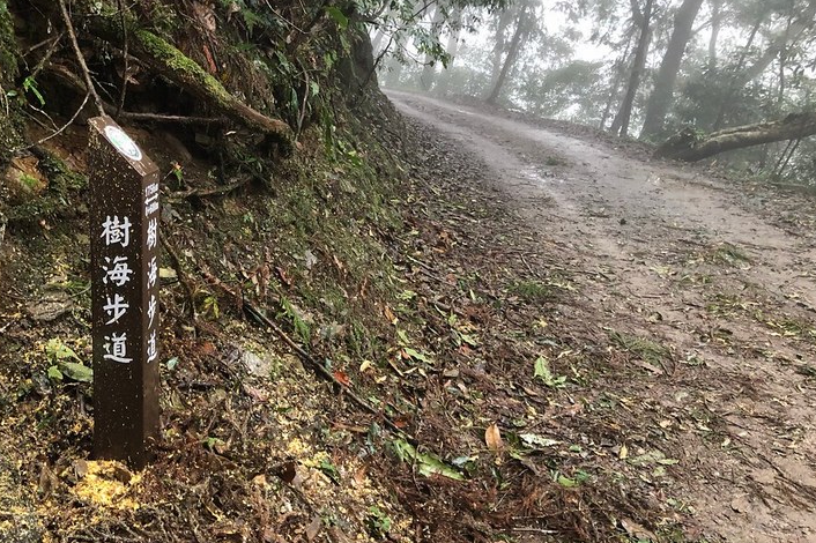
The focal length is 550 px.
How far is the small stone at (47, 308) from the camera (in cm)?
254.5
